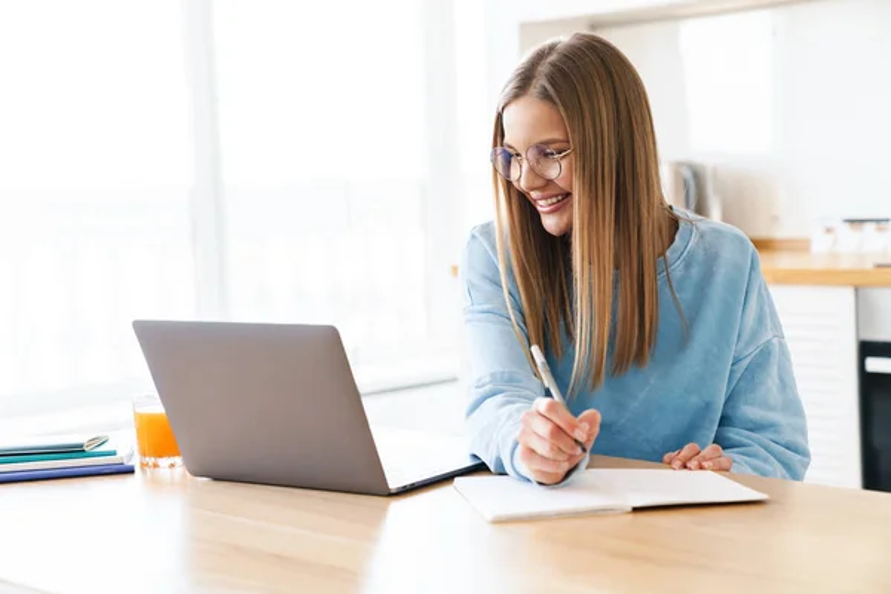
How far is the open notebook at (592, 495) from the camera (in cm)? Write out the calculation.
Opposite edges: (465, 499), (741, 485)
Real size ≈ 31.6 cm
Apparent size = sqrt((741 - 465)^2 + (499 - 485)^2) = 276 px
Focal length ≈ 1210 px
Depth = focal length * real size / apparent size = 1210 * 31.6 / 276 = 138.5 cm
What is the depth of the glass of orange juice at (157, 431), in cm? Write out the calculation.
Opposite edges: (146, 395), (162, 467)
Real size ≈ 10.3 cm
Apparent size = sqrt((162 - 146)^2 + (467 - 395)^2) = 74 px
Depth = focal length * real size / apparent size = 1210 * 10.3 / 74 = 168.4 cm
